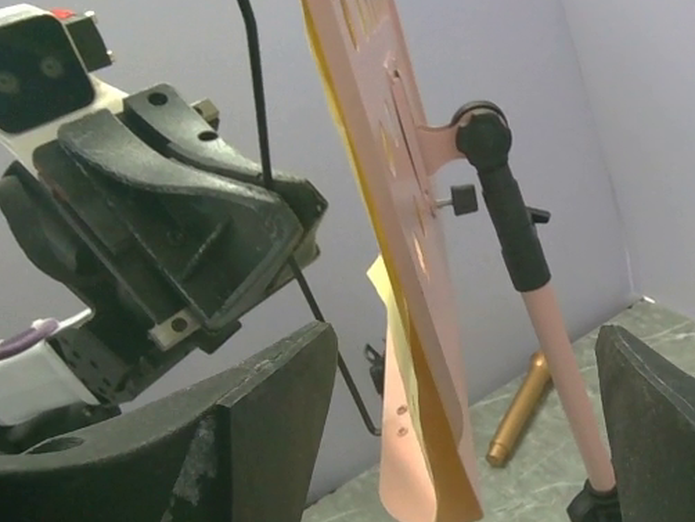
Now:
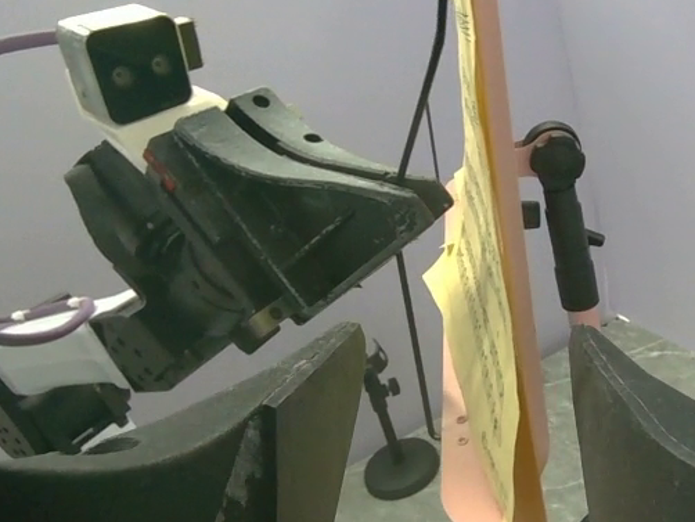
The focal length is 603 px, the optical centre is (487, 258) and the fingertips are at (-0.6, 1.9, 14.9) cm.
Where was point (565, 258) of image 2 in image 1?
[510, 239]
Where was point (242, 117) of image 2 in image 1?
[135, 117]
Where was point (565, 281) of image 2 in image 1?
[514, 263]
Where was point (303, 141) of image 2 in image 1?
[196, 141]
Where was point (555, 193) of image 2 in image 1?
[489, 173]
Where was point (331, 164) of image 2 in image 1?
[214, 165]
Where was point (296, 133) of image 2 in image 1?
[190, 132]
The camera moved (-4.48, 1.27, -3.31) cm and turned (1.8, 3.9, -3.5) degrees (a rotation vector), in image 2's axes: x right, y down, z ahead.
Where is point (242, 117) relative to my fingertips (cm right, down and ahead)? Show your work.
In image 1: (135, 117)
Lens distortion: small
With the camera's turn undone = (135, 117) rotated by (-1.8, -3.9, 3.5) degrees = (90, 108)
Shift in x = 90 - 242 = -152 px
Pixels from centre = 90 - 487 = -397 px
Depth = (focal length · move right - pixels from centre · move ahead) / shift = (603 · (-4.48) - (-397) · (-3.31)) / (-152) = (-2701.44 - 1314.07) / (-152) = -4015.51 / (-152) = 26.4 cm
Right of the camera = (x - centre x) · depth / focal length = (242 - 487) · 26.4 / 603 = -10.7 cm
Down from the camera = (y - centre y) · depth / focal length = (117 - 258) · 26.4 / 603 = -6.2 cm
Offset = (right, down, depth) - fingertips = (-10.7, -6.2, 26.4) - (-0.6, 1.9, 14.9) = (-10.1, -8.1, 11.5) cm
Between the fingers? no
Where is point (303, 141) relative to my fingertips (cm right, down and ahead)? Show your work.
In image 1: (196, 141)
Lens distortion: small
With the camera's turn undone = (196, 141) rotated by (-1.8, -3.9, 3.5) degrees = (153, 137)
Shift in x = 153 - 303 = -150 px
Pixels from centre = 153 - 487 = -334 px
Depth = (focal length · move right - pixels from centre · move ahead) / shift = (603 · (-4.48) - (-334) · (-3.31)) / (-150) = (-2701.44 - 1105.54) / (-150) = -3806.98 / (-150) = 25.4 cm
Right of the camera = (x - centre x) · depth / focal length = (303 - 487) · 25.4 / 603 = -7.8 cm
Down from the camera = (y - centre y) · depth / focal length = (141 - 258) · 25.4 / 603 = -4.9 cm
Offset = (right, down, depth) - fingertips = (-7.8, -4.9, 25.4) - (-0.6, 1.9, 14.9) = (-7.2, -6.8, 10.5) cm
Between the fingers? no
